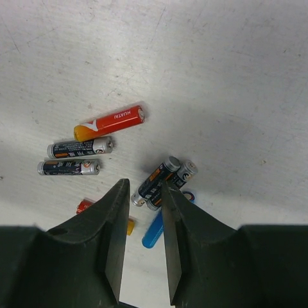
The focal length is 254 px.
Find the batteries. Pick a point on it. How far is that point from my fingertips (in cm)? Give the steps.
Where the fingertips would meet: pixel (144, 185), depth ~ 14.9 cm
Batteries: pixel (109, 124), depth ~ 14.2 cm
Forward = object depth - fingertip depth = 14.2 - 14.9 = -0.7 cm
Right of the fingertips ~ -2.0 cm
Down from the fingertips ~ -3.5 cm
Straight-line distance = sqrt(forward**2 + right**2 + down**2) = sqrt((-0.7)**2 + (-2.0)**2 + (-3.5)**2) = 4.1 cm
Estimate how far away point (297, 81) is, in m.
0.121
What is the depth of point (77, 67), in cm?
13.9
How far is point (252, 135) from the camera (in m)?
0.139
